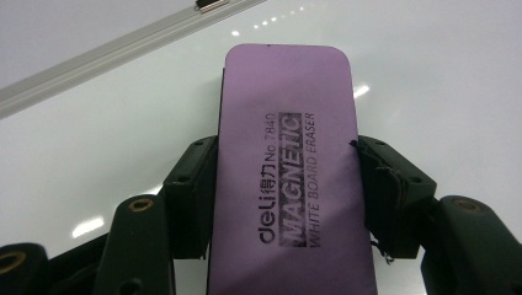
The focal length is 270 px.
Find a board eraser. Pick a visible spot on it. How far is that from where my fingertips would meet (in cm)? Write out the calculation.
Where the fingertips would meet: pixel (285, 162), depth ≈ 11.2 cm
Board eraser: pixel (291, 248), depth ≈ 7.3 cm
Forward = object depth - fingertip depth = 7.3 - 11.2 = -3.9 cm
Right of the fingertips ≈ -0.2 cm
Down from the fingertips ≈ 2.1 cm
Straight-line distance = sqrt(forward^2 + right^2 + down^2) = sqrt((-3.9)^2 + (-0.2)^2 + 2.1^2) = 4.4 cm
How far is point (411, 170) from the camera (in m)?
0.070
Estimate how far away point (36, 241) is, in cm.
11.4
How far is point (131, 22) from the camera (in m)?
0.166
